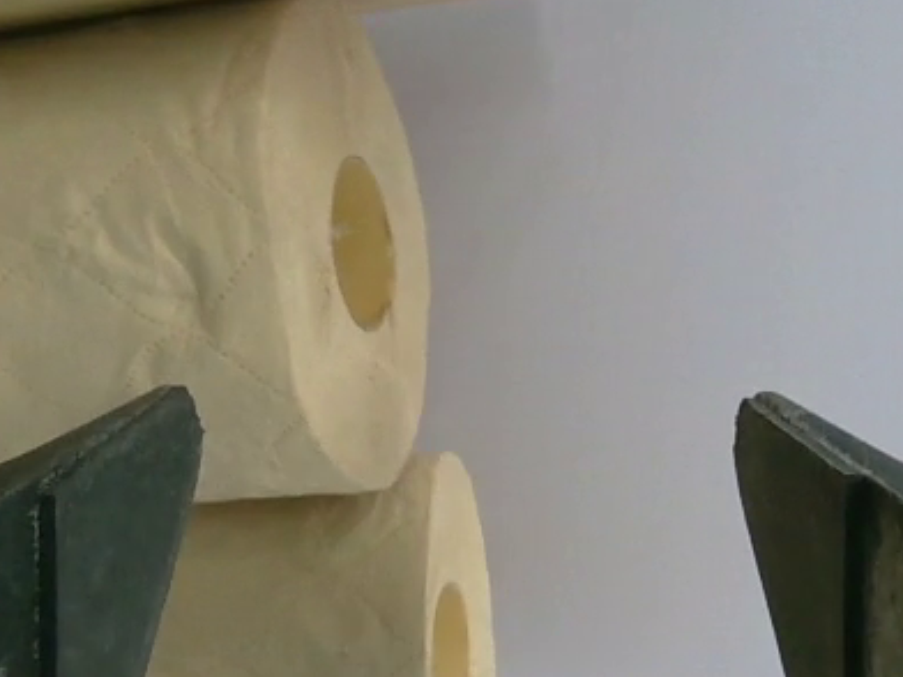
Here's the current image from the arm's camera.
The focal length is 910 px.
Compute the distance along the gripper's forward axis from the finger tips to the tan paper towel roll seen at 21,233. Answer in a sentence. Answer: Projected onto the approach axis, the distance from the fingertips to the tan paper towel roll seen at 21,233 comes to 36 mm.
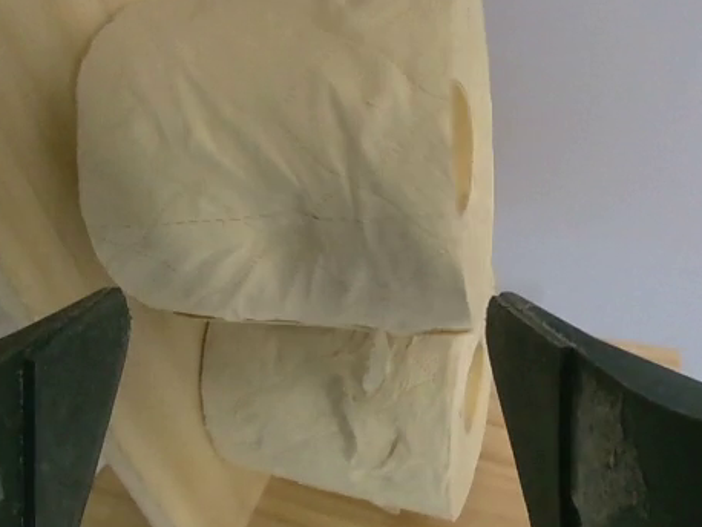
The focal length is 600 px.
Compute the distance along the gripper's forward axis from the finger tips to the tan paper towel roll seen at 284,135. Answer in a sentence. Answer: Projected onto the approach axis, the distance from the fingertips to the tan paper towel roll seen at 284,135 comes to 29 mm.
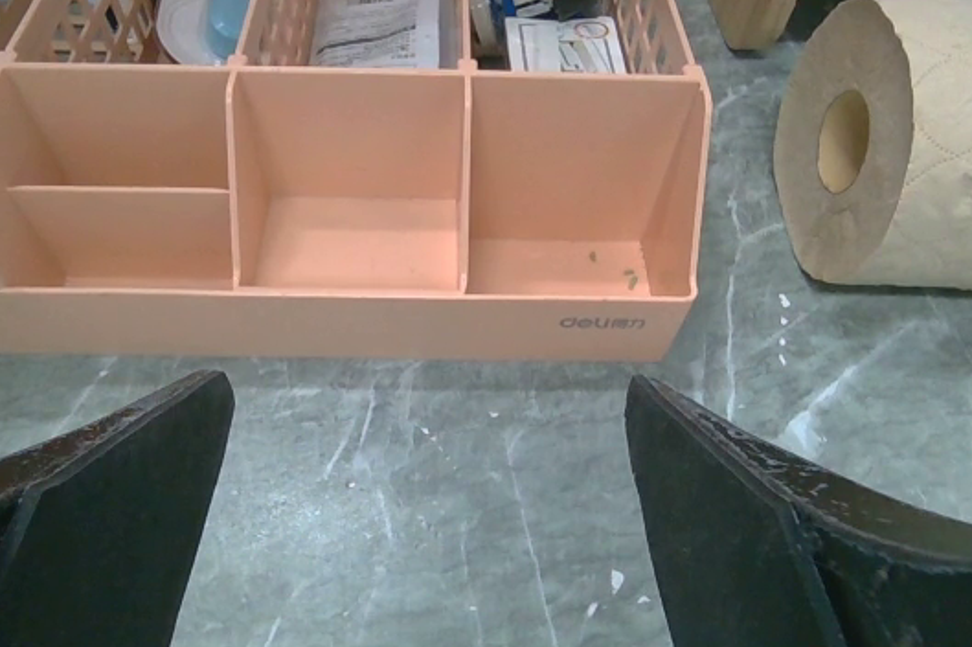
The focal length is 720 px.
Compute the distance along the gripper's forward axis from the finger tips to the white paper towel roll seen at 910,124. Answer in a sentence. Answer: Projected onto the approach axis, the distance from the fingertips to the white paper towel roll seen at 910,124 comes to 117 mm.
